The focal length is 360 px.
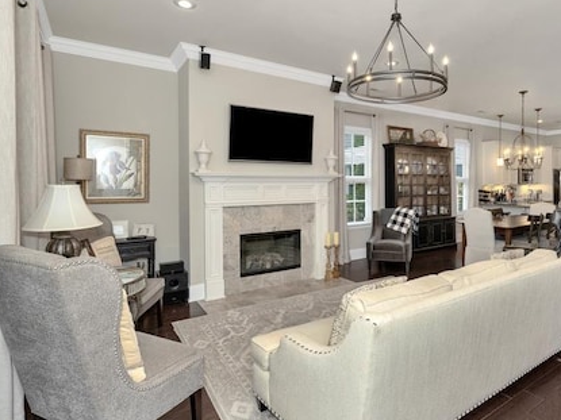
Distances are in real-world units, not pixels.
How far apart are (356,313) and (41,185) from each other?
8.29 feet

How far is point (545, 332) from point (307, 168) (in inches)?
137

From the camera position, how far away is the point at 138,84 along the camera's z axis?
4609 mm

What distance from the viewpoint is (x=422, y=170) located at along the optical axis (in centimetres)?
664

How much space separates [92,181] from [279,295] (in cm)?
252

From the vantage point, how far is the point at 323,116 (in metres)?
5.15

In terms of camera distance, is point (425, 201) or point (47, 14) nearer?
point (47, 14)

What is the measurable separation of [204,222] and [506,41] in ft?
12.9

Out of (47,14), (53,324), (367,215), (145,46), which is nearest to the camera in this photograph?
(53,324)

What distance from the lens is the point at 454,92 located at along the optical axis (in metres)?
5.63

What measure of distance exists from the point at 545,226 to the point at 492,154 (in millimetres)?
2129

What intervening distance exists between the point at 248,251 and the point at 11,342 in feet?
10.3

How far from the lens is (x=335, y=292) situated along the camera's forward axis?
14.8 ft

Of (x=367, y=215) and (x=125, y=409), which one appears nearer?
(x=125, y=409)

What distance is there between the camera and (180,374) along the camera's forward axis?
1.89 meters

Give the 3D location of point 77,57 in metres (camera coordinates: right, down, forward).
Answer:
(-2.23, -1.73, 4.32)

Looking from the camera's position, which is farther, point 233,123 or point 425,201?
point 425,201

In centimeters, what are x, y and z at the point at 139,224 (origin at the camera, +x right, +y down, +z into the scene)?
(-166, 16, 469)

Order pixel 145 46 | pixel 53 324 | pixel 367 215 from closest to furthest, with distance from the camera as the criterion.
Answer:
pixel 53 324, pixel 145 46, pixel 367 215

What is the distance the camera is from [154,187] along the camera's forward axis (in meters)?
4.79

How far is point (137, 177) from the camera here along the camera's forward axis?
468 cm

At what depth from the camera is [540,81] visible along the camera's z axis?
191 inches

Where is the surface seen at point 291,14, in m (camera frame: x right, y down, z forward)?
(0.11, -1.80, 3.24)
